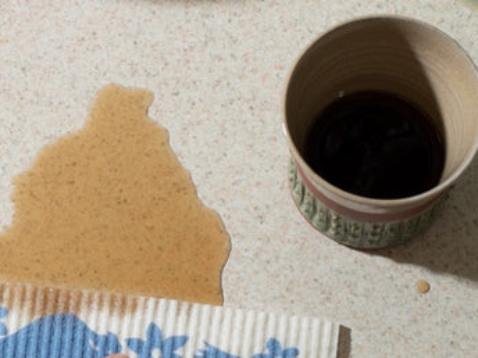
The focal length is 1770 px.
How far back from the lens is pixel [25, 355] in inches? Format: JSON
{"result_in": 31.0}
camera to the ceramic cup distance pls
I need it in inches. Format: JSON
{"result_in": 29.9}
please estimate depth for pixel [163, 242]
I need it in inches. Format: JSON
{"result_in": 31.4}
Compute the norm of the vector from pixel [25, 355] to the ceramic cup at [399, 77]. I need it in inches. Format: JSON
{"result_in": 8.0}
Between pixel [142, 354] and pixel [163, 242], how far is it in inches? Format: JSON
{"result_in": 2.1}
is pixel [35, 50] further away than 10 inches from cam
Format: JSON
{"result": true}
